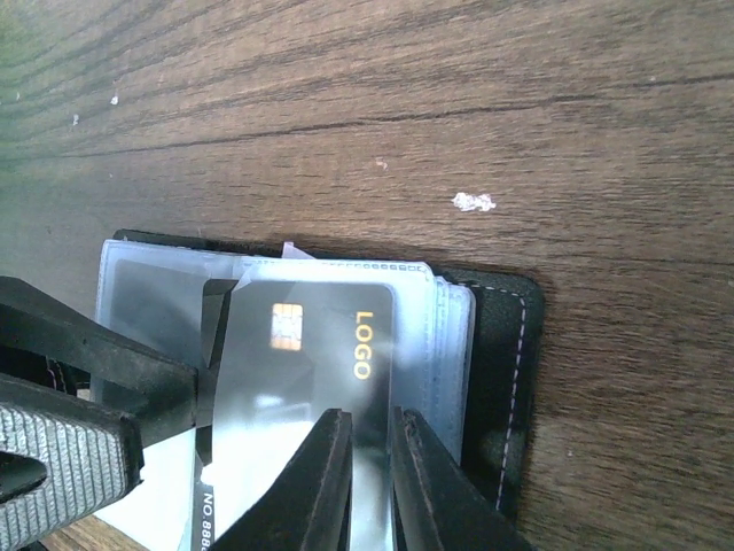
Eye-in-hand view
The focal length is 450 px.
Please report the distance between the lens and the surface at 169,158. Answer: 15.7 centimeters.
From where this photo was taken, how far away is the surface at 298,126? Answer: 12.4 centimeters.
Is the surface at 342,63 less than 20 centimeters away from where the picture was taken? Return a boolean. Answer: True
How far are the surface at 413,220 and the surface at 298,126 from each other? Answer: 4.6 centimeters.
In this picture, how far from the camera is the surface at 391,69? Answer: 10.8 centimeters.
What is the depth separation between the surface at 310,452 and the surface at 272,296, the farther of the two? Answer: 3.9 centimeters.
Estimate the distance from the camera to the surface at 413,220. Answer: 10.4 centimeters.
